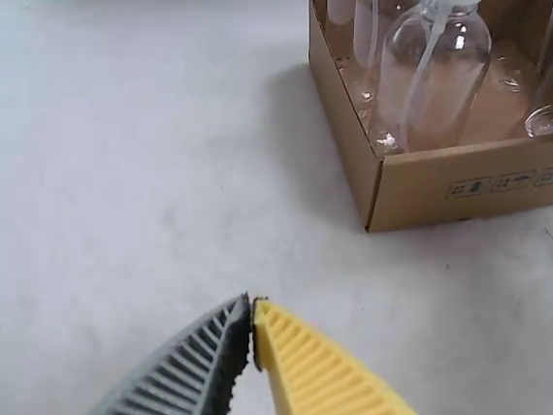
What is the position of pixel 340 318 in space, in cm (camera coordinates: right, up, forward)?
(3.6, -6.2, 24.4)

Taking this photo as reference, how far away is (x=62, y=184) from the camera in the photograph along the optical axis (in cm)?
31.5

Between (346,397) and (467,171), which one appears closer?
(346,397)

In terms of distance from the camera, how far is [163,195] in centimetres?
30.4

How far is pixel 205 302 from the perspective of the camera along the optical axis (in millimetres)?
252

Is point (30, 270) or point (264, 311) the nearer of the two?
point (264, 311)

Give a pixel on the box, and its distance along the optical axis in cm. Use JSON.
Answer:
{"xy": [472, 184], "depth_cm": 26.0}

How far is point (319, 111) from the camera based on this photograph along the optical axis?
348 millimetres

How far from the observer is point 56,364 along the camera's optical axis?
234 mm

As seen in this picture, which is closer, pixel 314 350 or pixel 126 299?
pixel 314 350

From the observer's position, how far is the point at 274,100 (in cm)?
36.1

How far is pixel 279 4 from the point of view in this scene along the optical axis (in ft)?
1.47

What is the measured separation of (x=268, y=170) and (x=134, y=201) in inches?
3.74

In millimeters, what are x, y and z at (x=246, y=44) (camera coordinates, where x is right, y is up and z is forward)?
(-27, 151, 412)

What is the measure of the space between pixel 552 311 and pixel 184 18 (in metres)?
0.40

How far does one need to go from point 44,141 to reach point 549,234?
1.188 feet

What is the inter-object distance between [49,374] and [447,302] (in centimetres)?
21.9

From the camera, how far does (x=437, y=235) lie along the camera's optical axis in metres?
0.27
